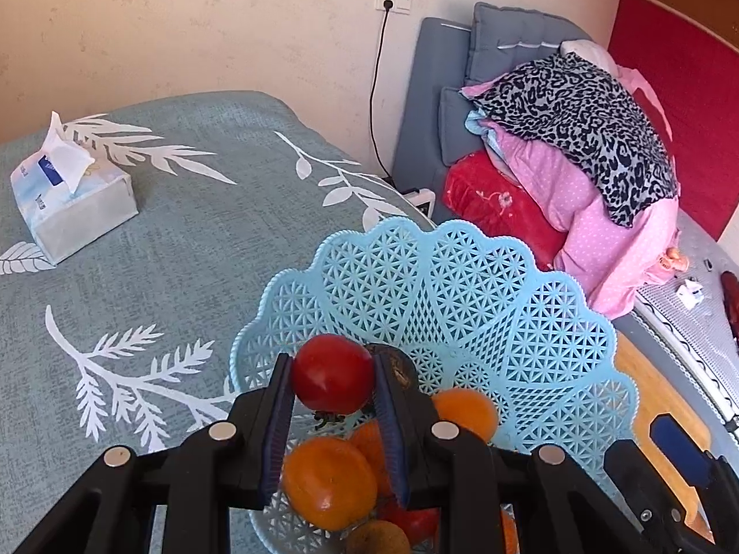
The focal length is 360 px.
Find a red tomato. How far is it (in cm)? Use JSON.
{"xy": [331, 370], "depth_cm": 10.7}
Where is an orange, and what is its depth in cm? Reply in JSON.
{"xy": [329, 482], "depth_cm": 11.5}
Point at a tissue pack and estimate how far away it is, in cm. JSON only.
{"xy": [71, 194], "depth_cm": 20.8}
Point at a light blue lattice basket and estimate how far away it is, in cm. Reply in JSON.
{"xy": [467, 301], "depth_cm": 21.8}
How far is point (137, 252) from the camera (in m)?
0.24
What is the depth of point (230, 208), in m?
0.29
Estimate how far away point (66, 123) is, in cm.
32.4
